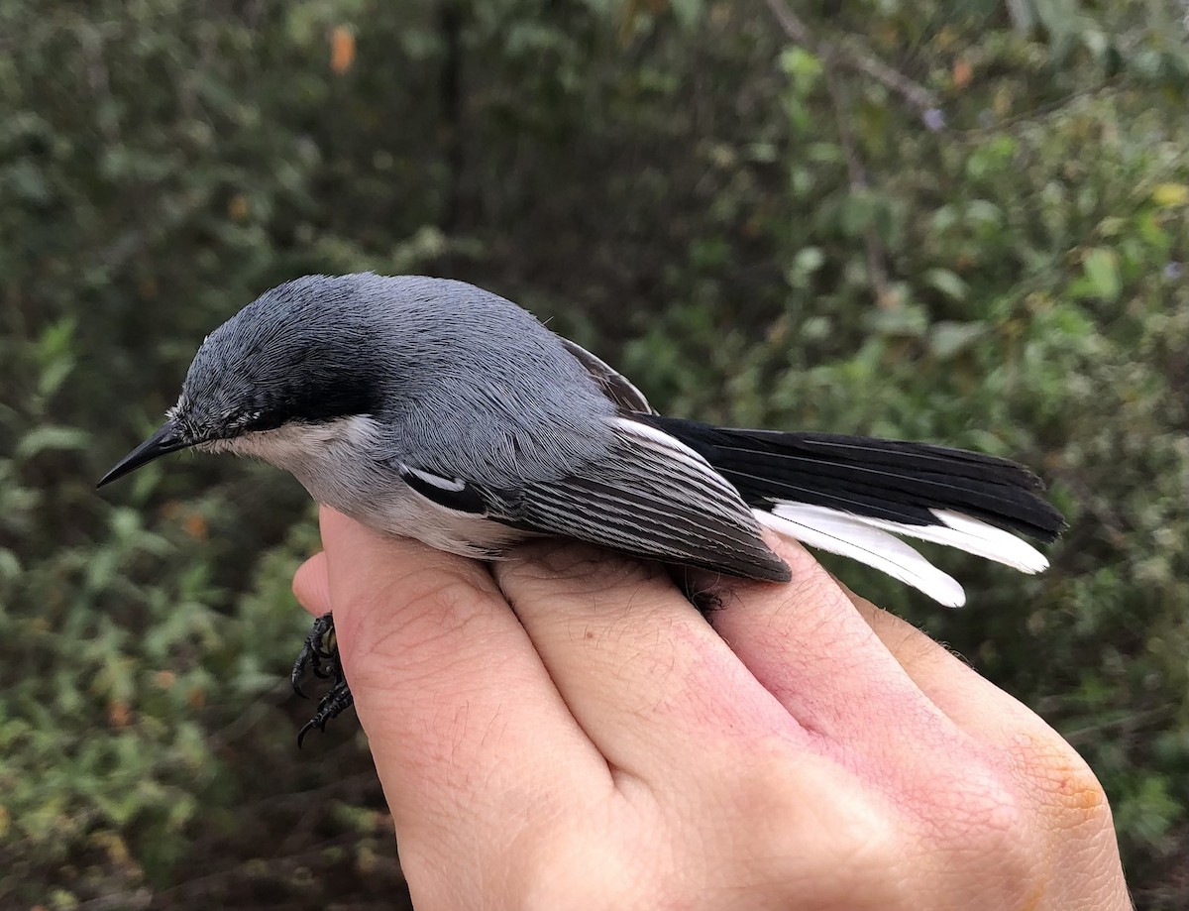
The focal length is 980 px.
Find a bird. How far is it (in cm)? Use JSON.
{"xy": [555, 451], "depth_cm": 10.6}
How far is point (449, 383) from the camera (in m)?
0.109
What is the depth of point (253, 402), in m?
0.106
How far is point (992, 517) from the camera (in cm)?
11.0
